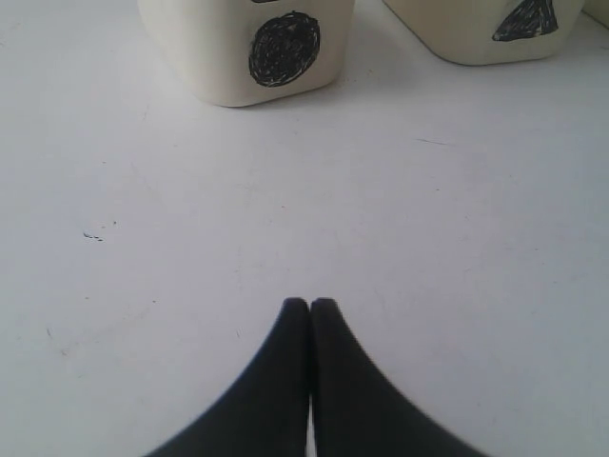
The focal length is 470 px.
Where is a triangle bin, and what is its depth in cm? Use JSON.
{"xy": [495, 29], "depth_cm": 45.9}
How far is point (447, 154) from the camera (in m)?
0.385
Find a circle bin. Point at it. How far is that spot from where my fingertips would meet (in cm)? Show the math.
Where the fingertips would meet: at (310, 332), depth ≈ 12.0 cm
Circle bin: at (248, 49), depth ≈ 36.8 cm
Forward = object depth - fingertip depth = 36.8 - 12.0 = 24.8 cm
Right of the fingertips ≈ -4.4 cm
Down from the fingertips ≈ -15.6 cm
Straight-line distance = √(forward² + right² + down²) = √(24.8² + (-4.4)² + (-15.6)²) = 29.6 cm
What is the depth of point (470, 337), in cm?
26.2
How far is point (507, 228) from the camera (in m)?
0.325
